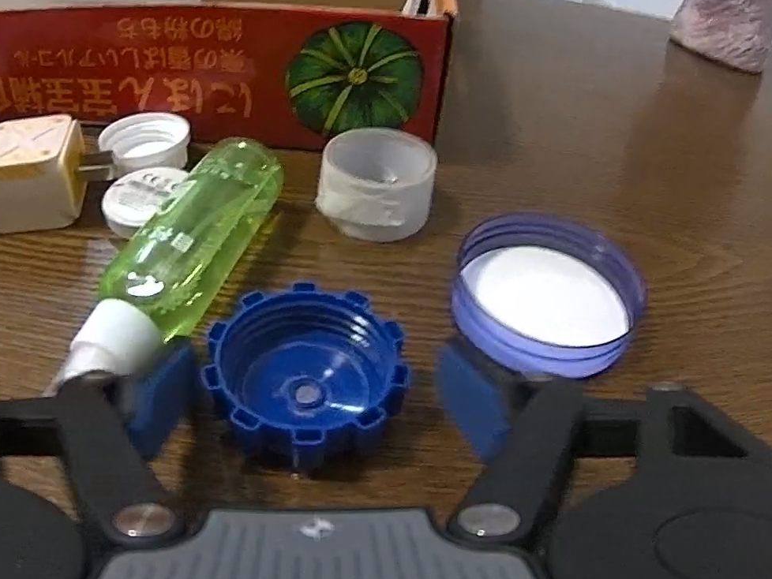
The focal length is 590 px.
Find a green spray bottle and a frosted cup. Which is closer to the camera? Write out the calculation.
Green spray bottle: pixel (200, 248), depth ~ 17.9 cm
Frosted cup: pixel (377, 185), depth ~ 21.1 cm
Depths: 17.9 < 21.1
Closer: green spray bottle
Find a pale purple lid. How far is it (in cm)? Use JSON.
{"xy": [551, 296], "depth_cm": 19.5}
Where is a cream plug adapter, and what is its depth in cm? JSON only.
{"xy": [26, 177], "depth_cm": 20.9}
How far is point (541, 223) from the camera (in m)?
0.217
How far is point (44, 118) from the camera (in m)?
0.235
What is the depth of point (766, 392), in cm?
15.8
